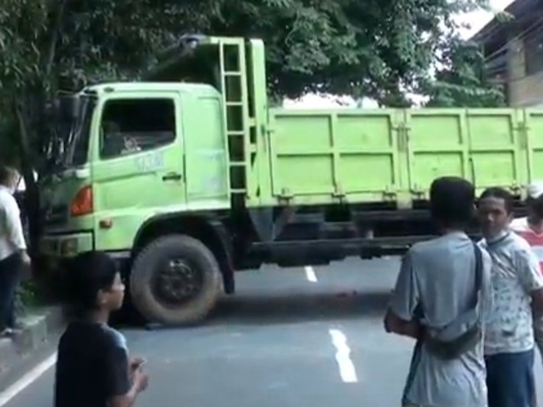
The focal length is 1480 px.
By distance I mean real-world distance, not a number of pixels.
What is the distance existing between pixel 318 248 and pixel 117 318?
8.26 feet

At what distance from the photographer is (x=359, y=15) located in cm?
2662

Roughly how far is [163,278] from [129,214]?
0.82 m

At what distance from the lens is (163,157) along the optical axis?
650 inches

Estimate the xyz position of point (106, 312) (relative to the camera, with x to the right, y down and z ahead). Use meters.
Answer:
(-0.58, 0.38, 5.18)

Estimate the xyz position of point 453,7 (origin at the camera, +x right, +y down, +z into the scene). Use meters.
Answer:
(3.43, -3.69, 27.92)

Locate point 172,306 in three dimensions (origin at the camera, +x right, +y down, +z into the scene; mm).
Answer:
(-1124, 1169, 16734)

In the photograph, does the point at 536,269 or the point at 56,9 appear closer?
the point at 536,269

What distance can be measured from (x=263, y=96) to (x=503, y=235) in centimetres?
980

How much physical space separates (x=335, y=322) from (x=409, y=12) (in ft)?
36.6

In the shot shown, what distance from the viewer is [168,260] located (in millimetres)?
16764

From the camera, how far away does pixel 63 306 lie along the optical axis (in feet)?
17.8

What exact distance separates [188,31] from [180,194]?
4765mm

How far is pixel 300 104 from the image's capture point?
27.4 meters

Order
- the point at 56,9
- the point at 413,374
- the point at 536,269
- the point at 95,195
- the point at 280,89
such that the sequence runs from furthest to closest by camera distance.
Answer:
the point at 280,89 > the point at 56,9 > the point at 95,195 > the point at 536,269 > the point at 413,374

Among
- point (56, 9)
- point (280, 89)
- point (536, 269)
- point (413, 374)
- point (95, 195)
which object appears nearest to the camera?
point (413, 374)

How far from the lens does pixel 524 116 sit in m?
18.3

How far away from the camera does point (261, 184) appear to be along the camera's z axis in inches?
668

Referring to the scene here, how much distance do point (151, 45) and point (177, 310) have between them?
491cm

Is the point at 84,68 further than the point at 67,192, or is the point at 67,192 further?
the point at 84,68

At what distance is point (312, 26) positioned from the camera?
25.0 m

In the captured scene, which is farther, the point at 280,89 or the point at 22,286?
the point at 280,89

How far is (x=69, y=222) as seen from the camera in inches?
653
